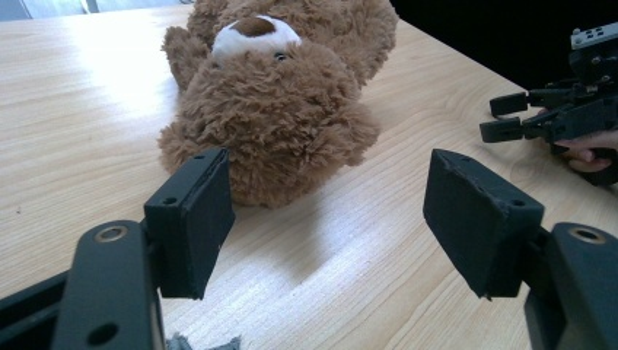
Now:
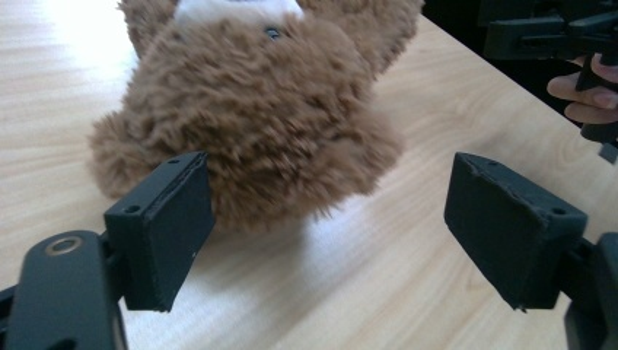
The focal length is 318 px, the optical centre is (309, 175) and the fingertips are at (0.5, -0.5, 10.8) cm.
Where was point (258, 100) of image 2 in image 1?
[274, 102]
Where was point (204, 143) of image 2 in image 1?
[240, 134]
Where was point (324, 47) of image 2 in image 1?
[317, 62]
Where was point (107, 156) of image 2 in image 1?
[174, 150]
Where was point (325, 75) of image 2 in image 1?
[319, 81]
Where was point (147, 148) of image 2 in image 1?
[201, 141]
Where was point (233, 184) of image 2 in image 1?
[260, 162]
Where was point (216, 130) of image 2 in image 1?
[247, 124]
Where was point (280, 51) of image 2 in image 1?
[286, 68]
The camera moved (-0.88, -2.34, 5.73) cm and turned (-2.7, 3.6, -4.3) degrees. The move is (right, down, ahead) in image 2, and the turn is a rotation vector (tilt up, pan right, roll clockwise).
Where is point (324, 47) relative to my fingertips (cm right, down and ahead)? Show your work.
Match in image 1: (317, 62)
Lens distortion: small
Corrected for the turn = (317, 62) rotated by (2.7, -3.6, 4.3) degrees = (306, 45)
Disparity in x = 306 − 324 = -18 px
Pixels from centre = 306 − 309 = -3 px
Depth = (focal length × move right − pixels from centre × move ahead) ÷ disparity = (318 × (-0.88) − (-3) × 5.73) ÷ (-18) = (-279.84 − (-17.19)) ÷ (-18) = -262.65 ÷ (-18) = 14.6 cm
Right of the camera = (x − centre x) × depth ÷ focal length = (324 − 309) × 14.6 ÷ 318 = 0.7 cm
Down from the camera = (y − centre y) × depth ÷ focal length = (47 − 175) × 14.6 ÷ 318 = -5.9 cm
Offset = (right, down, depth) − fingertips = (0.7, -5.9, 14.6) − (0.5, -0.5, 10.8) = (0.2, -5.4, 3.8) cm
Between the fingers? no
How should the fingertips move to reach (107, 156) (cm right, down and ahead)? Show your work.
Match in image 1: (174, 150)
Lens distortion: small
Corrected for the turn = (174, 150) rotated by (2.7, -3.6, 4.3) degrees = (152, 123)
Disparity in x = 152 − 107 = 45 px
Pixels from centre = 152 − 309 = -157 px
Depth = (focal length × move right − pixels from centre × move ahead) ÷ disparity = (318 × (-0.88) − (-157) × 5.73) ÷ 45 = (-279.84 − (-899.61)) ÷ 45 = 619.77 ÷ 45 = 13.8 cm
Right of the camera = (x − centre x) × depth ÷ focal length = (107 − 309) × 13.8 ÷ 318 = -8.8 cm
Down from the camera = (y − centre y) × depth ÷ focal length = (156 − 175) × 13.8 ÷ 318 = -0.8 cm
Offset = (right, down, depth) − fingertips = (-8.8, -0.8, 13.8) − (0.5, -0.5, 10.8) = (-9.3, -0.3, 3.0) cm
Between the fingers? no
